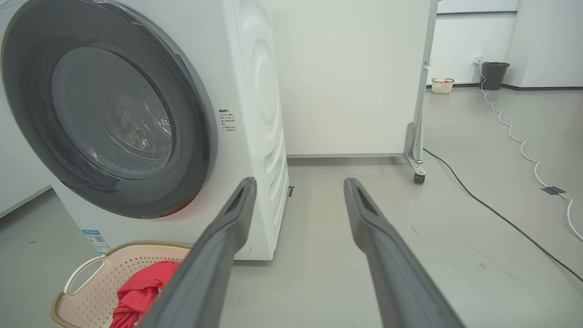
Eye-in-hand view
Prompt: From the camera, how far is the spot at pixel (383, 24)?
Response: around 86.9 centimetres

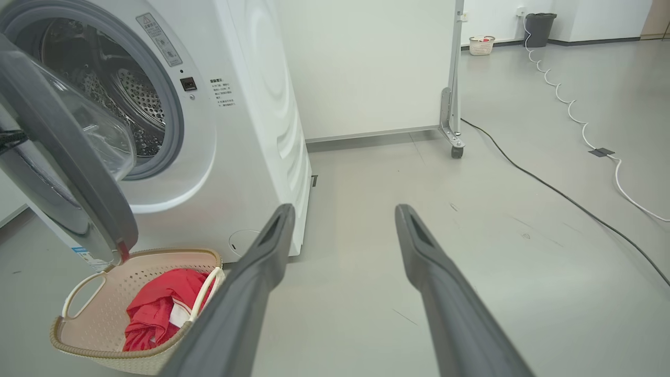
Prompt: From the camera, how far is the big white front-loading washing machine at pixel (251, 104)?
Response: around 44.3 centimetres

